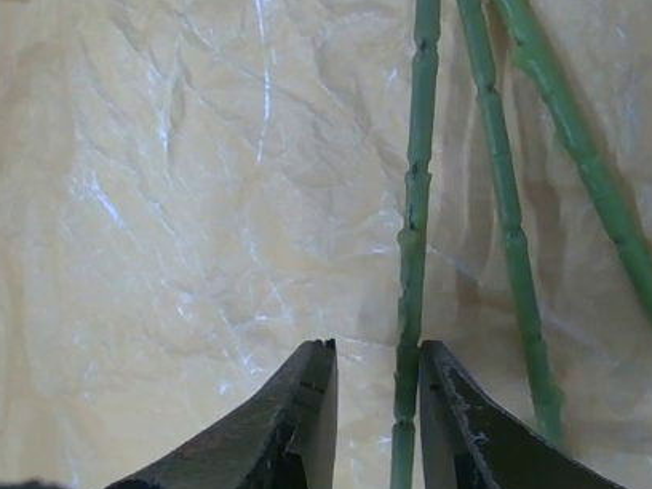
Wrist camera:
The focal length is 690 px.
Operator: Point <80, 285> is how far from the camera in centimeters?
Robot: 20.4cm
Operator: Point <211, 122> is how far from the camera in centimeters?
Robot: 17.0cm
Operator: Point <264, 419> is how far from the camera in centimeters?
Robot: 9.8cm
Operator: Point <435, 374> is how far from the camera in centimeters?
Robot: 12.2cm
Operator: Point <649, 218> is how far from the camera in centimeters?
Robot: 12.4cm
